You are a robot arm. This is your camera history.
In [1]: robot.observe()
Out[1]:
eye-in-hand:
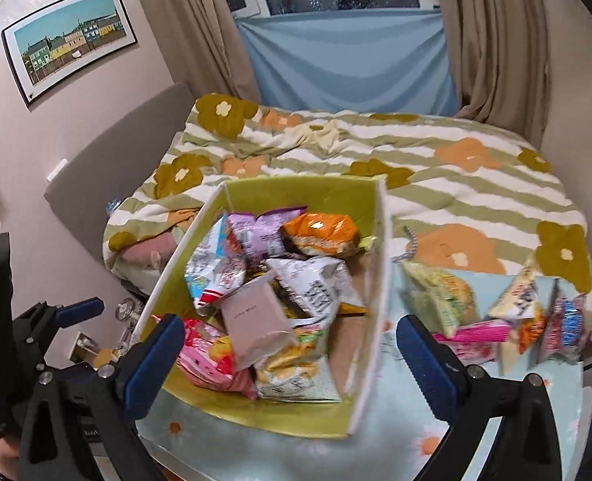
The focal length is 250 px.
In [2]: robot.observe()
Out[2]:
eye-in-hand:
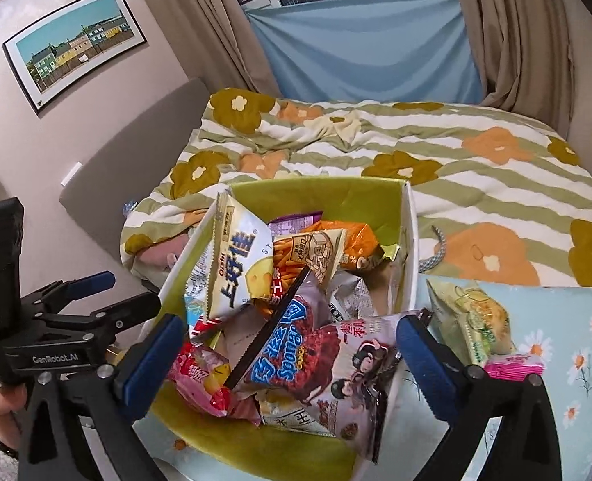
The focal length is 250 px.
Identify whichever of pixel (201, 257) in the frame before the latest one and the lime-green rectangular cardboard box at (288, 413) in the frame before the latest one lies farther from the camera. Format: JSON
{"estimate": "pixel (201, 257) in the frame before the latest one"}
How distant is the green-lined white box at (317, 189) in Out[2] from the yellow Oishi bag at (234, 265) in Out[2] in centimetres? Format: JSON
{"estimate_cm": 16.5}
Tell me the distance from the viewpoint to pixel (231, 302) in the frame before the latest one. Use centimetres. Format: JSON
{"estimate_cm": 27.6}
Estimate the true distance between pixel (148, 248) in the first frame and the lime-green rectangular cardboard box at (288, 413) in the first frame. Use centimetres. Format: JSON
{"estimate_cm": 75.3}
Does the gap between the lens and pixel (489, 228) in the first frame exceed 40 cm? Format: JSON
{"estimate": true}
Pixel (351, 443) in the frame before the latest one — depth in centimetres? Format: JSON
{"estimate_cm": 22.2}
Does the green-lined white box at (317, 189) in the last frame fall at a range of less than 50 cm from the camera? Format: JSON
{"estimate": true}
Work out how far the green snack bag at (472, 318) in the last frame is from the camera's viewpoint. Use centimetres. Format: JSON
{"estimate_cm": 18.4}
